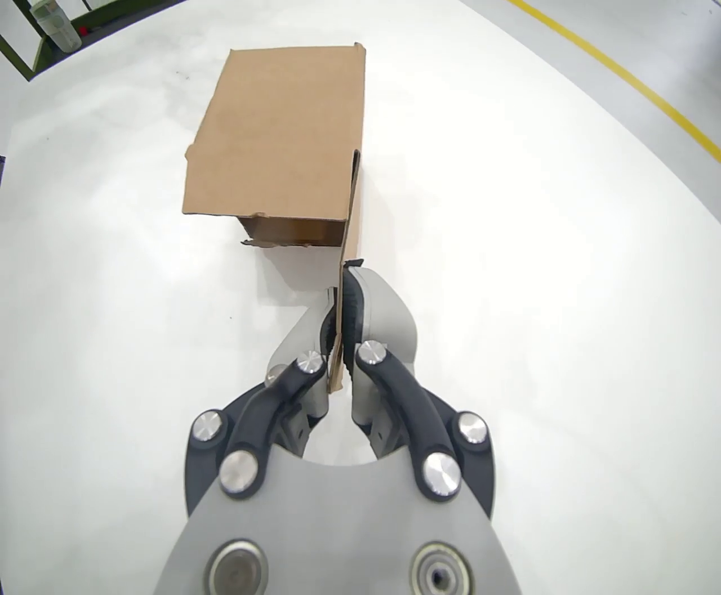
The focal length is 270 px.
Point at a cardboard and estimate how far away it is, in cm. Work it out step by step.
Position in the image: (279, 137)
Opposite edges: (193, 142), (359, 150)
Apparent size = sqrt((359 - 193)**2 + (150 - 142)**2) = 166 px
Physical size ~ 7.5 cm
Distance = focal length * physical size / apparent size = 270 * 7.5 / 166 = 12.2 cm
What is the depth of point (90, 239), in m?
0.237
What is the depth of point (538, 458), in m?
0.147
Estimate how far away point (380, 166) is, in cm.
22.6
